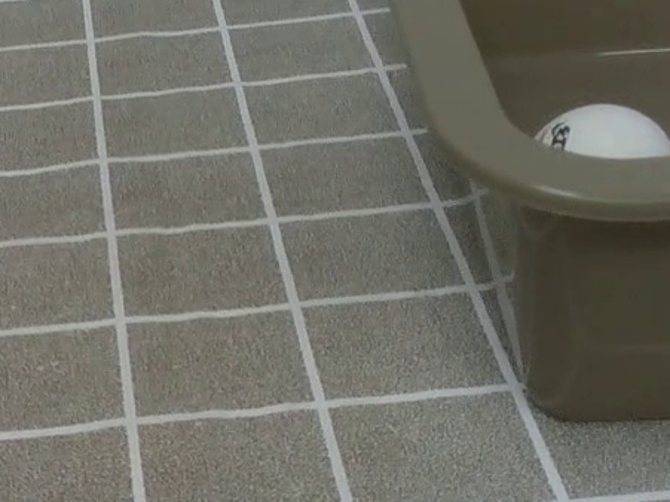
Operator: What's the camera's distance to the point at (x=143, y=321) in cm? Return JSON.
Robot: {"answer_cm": 36}
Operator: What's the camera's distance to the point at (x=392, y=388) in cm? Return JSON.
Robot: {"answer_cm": 34}
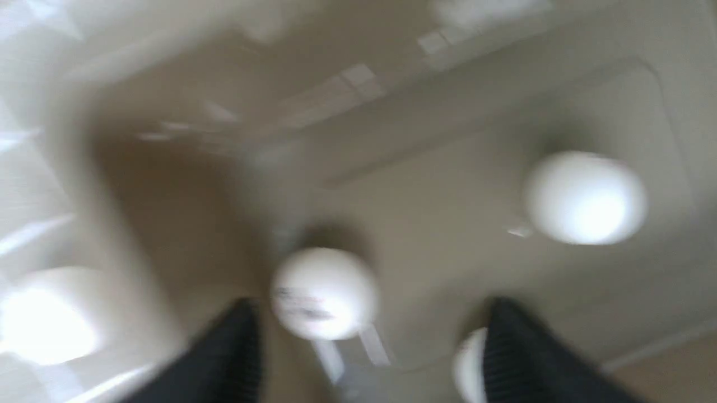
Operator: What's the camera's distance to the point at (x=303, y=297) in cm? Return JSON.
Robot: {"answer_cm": 22}
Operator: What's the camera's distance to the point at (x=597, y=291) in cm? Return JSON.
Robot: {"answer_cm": 25}
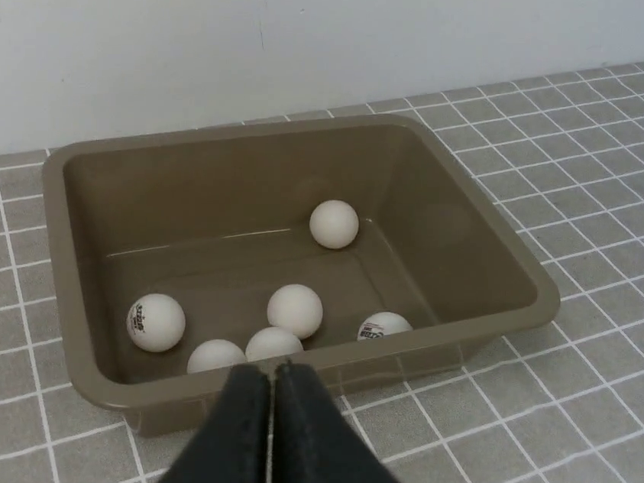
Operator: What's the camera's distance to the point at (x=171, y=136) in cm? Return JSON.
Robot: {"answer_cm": 50}
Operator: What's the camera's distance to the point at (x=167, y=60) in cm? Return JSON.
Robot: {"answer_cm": 61}
